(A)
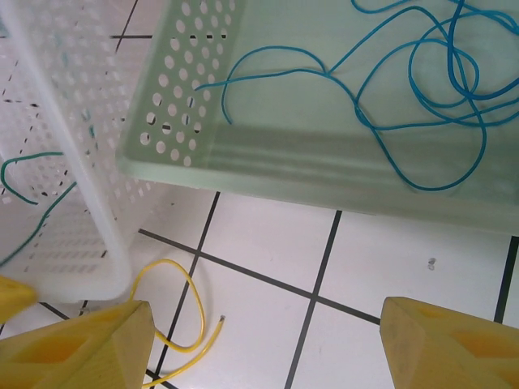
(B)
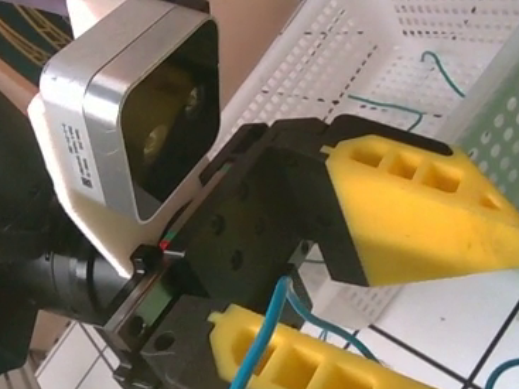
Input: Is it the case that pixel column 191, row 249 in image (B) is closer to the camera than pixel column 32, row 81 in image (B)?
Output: Yes.
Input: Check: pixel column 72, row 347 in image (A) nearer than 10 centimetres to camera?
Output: Yes.
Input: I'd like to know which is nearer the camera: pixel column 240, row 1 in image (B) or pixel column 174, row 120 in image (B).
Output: Pixel column 174, row 120 in image (B).
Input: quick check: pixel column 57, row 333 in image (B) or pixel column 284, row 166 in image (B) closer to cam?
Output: Pixel column 284, row 166 in image (B).
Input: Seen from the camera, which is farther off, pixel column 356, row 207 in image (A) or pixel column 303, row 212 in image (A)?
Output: Pixel column 303, row 212 in image (A).
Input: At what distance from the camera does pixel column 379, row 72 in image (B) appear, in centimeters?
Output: 62.5 centimetres.
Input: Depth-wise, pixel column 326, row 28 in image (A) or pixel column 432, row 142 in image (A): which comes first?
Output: Pixel column 432, row 142 in image (A).
